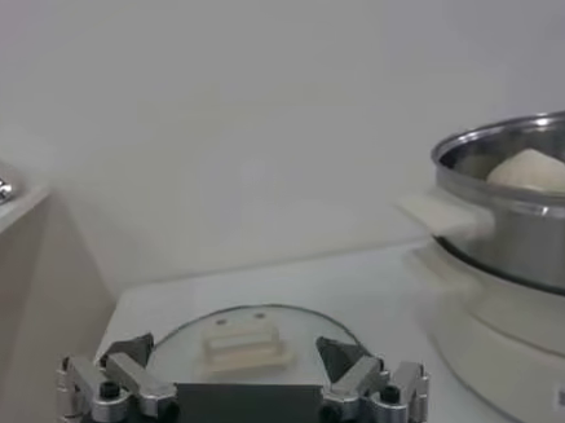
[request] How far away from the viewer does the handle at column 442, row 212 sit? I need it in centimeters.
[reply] 34.3
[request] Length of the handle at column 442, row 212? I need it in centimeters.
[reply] 7.8
